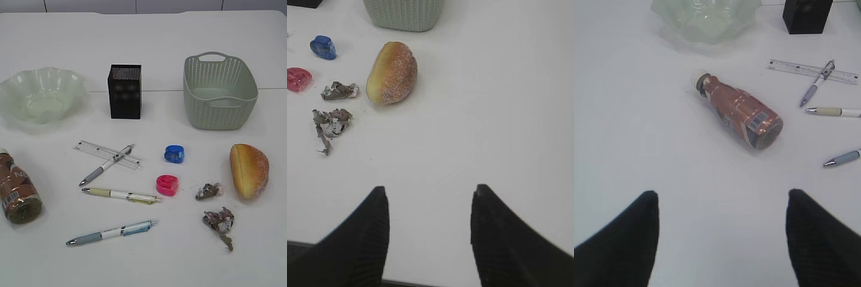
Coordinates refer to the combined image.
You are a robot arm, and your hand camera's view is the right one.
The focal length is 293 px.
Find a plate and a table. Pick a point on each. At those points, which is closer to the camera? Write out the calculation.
Plate: at (703, 17), depth ≈ 63.4 cm
Table: at (604, 131), depth ≈ 44.6 cm
Comparison: 44.6 < 63.4
Answer: table
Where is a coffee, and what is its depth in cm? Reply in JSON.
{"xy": [739, 112], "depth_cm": 40.9}
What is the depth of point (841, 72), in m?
0.542
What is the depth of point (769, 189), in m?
0.392
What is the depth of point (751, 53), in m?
0.575
